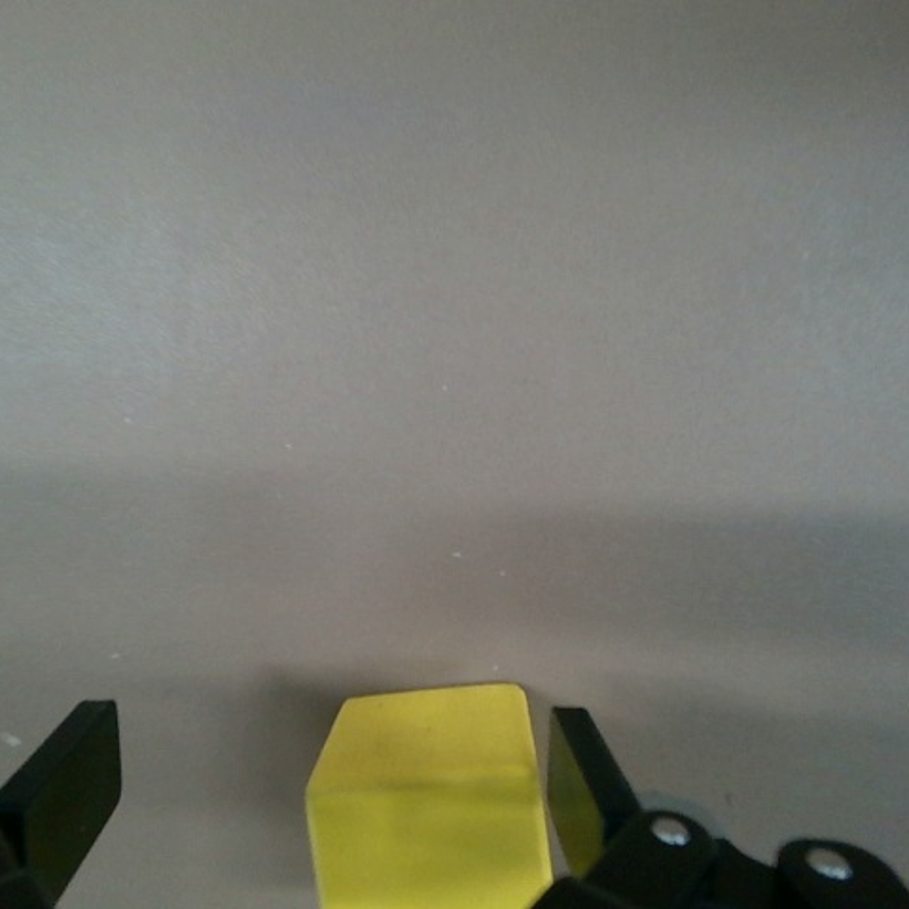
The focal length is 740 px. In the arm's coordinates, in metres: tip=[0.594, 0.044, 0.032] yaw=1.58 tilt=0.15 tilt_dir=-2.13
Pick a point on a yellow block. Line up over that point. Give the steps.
Yellow block: pixel (434, 786)
Going straight down, the gripper lands at: (364, 673)
Offset right in the picture ≈ 0.022 m
Offset up in the picture ≈ -0.006 m
Picture right, in the arm's axes = (cos(yaw), sin(yaw)) = (cos(1.58), sin(1.58)) = (-0.009, 1.000)
Picture up, in the arm's axes = (-sin(yaw), cos(yaw)) = (-1.000, -0.009)
Move = offset right × picture right + offset up × picture up = 0.022 × (-0.009, 1.000) + (-0.006) × (-1.000, -0.009) = (0.006, 0.022) m
Target = tip + move = (0.594, 0.044) + (0.006, 0.022) = (0.600, 0.066) m
Length of the move = √(0.006² + 0.022²) = 0.023 m
Lined up before the move (within 0.02 m)? 0.023 ≥ 0.02, so no
